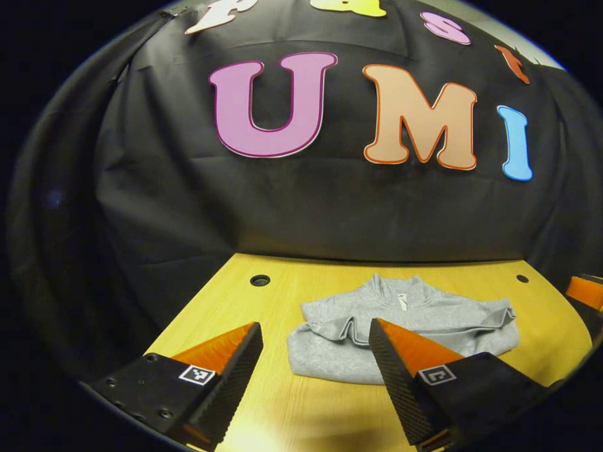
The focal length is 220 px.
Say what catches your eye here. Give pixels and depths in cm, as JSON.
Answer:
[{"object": "grey garment", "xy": [435, 317], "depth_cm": 33.5}]

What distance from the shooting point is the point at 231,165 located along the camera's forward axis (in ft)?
1.755

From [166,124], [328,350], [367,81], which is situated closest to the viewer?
[328,350]

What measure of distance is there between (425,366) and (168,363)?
4.87 inches

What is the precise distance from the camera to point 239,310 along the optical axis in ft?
1.350

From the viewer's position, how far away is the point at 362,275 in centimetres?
52.3

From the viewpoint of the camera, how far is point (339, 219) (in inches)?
21.47

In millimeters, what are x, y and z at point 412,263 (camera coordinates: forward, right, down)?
(556, 324, 122)

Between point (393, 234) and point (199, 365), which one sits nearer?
point (199, 365)

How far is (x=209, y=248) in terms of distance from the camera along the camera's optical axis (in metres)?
0.648

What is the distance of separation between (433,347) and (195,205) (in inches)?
26.03

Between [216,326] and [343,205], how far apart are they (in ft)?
1.419

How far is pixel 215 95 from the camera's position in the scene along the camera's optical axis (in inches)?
17.61

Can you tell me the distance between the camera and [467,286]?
1.376ft

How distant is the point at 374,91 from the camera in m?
0.379

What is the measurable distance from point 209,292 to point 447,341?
536mm

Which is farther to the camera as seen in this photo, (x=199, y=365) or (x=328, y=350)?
(x=328, y=350)

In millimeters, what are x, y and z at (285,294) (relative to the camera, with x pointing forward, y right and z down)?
(465, -38, 177)
